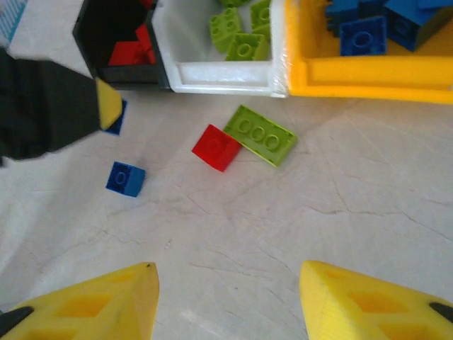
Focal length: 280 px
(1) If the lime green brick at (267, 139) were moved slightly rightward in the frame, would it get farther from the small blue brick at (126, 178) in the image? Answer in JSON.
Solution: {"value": "yes"}
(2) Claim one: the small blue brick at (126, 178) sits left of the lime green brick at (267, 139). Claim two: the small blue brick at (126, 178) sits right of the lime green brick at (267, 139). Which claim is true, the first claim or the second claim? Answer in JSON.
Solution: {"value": "the first claim"}
